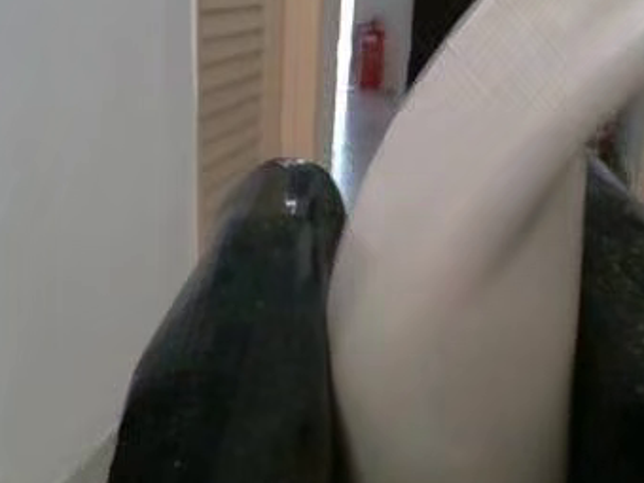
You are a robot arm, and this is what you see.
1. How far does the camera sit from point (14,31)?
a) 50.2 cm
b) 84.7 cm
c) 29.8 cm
b
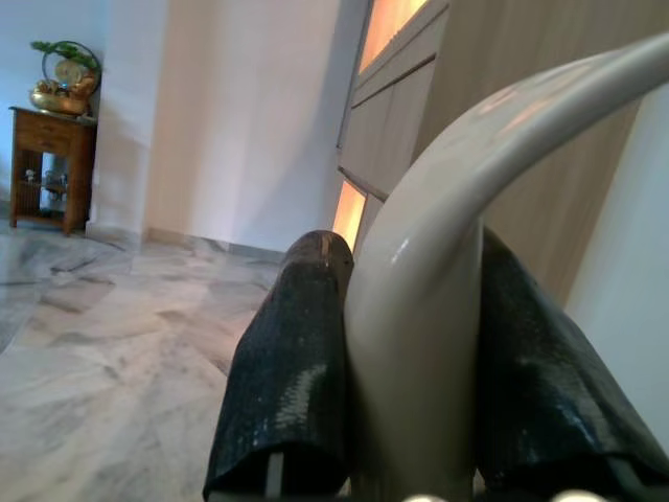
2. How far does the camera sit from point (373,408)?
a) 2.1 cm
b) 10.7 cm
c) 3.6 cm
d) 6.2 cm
d
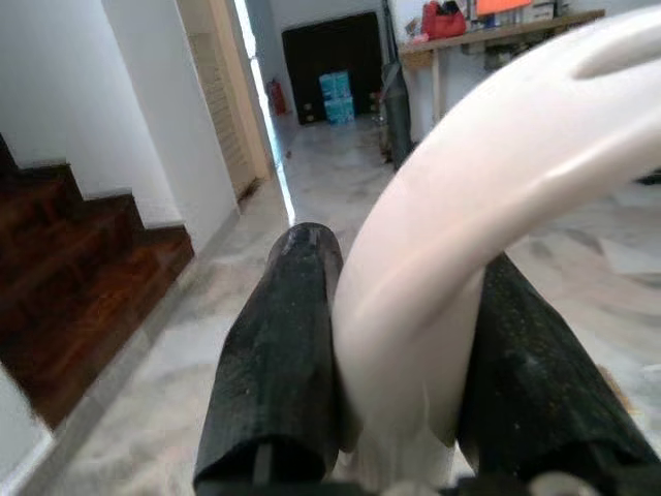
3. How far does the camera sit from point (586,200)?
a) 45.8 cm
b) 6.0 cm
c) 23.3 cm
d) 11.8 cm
b
